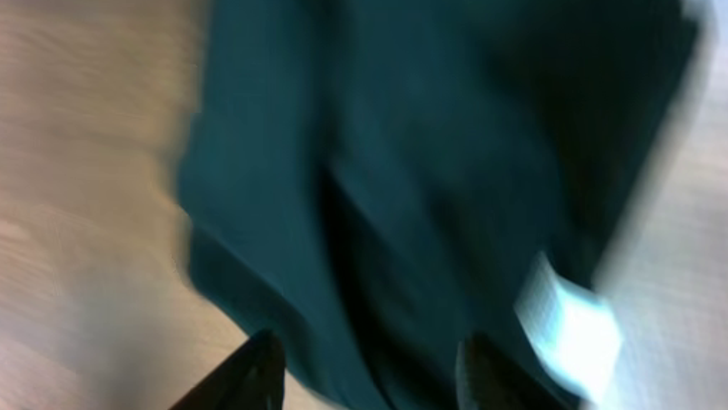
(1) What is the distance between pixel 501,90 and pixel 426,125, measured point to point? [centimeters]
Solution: Roughly 3.4 centimeters.
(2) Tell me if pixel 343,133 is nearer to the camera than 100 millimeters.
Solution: No.
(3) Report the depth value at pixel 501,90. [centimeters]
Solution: Roughly 18.6 centimeters.
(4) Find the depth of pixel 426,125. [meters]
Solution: Roughly 0.202 meters.
